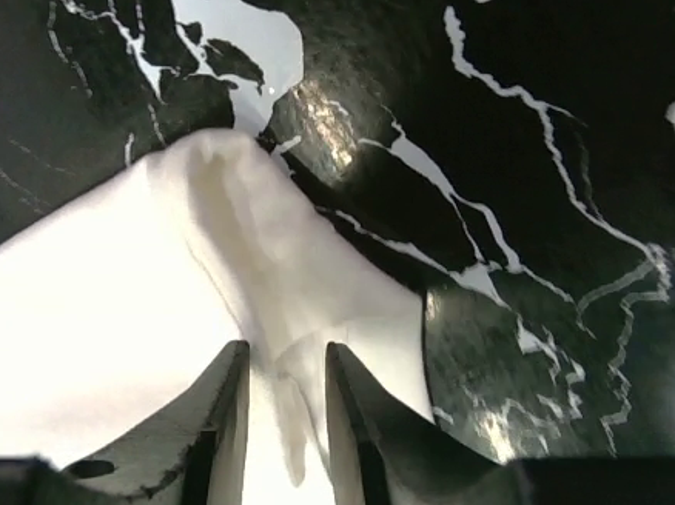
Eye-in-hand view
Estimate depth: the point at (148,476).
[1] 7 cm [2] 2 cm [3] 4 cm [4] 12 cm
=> 1
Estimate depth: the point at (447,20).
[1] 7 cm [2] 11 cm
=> 2
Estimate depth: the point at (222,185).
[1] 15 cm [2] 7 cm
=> 1
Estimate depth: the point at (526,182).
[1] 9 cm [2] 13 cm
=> 2
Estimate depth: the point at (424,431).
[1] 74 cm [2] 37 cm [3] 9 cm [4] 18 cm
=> 3
